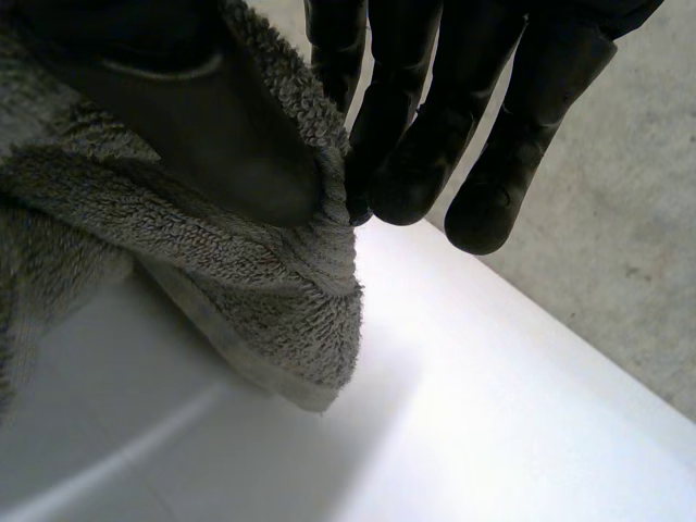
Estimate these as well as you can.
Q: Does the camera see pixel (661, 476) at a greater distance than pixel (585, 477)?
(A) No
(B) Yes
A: (B)
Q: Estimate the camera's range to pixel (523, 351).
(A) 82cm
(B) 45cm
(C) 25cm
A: (B)
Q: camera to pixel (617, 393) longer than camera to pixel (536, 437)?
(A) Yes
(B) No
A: (A)
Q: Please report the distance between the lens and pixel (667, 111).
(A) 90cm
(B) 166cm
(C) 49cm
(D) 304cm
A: (C)
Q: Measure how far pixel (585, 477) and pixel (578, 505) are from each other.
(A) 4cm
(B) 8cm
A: (A)
